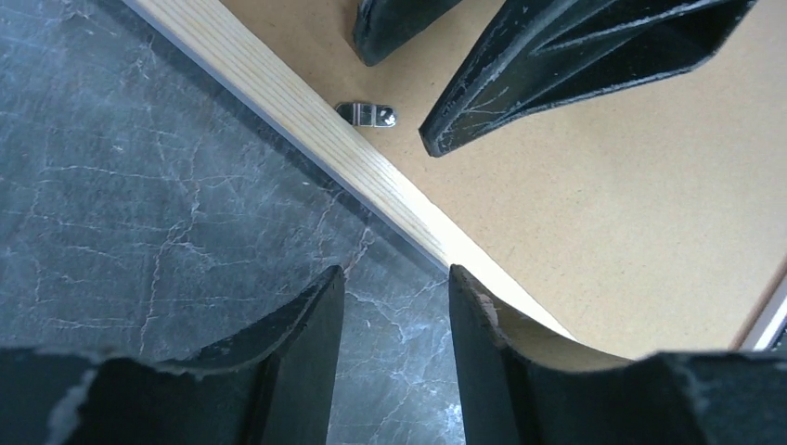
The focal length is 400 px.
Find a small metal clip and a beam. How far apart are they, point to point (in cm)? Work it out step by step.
Small metal clip: pixel (365, 115), depth ≈ 13.9 cm
Beam: pixel (198, 23), depth ≈ 10.6 cm
Gap in the image plane ≈ 4.4 cm
Depth gap = 13.9 - 10.6 = 3.3 cm
Straight-line distance = √(gap in the image plane² + depth gap²) = √(4.4² + 3.3²) = 5.5 cm
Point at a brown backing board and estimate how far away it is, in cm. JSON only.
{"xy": [618, 195], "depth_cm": 20.4}
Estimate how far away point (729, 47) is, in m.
0.224
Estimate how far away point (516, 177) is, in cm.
17.4
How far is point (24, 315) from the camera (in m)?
0.119
